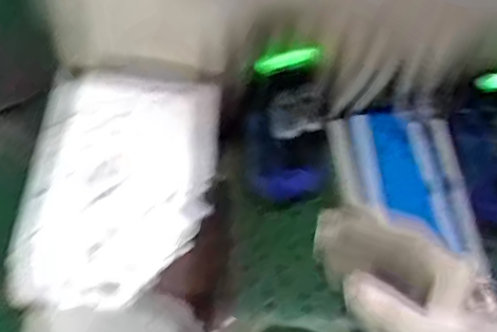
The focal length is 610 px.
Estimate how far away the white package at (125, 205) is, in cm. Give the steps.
Edge pixels: (108, 71), (108, 310)
True size ≈ 22.4 cm
Size in pixels = 310 - 71 = 239 px
Distance from the camera = focal length × true size / size in pixels = 610 × 22.4 / 239 = 57.2 cm
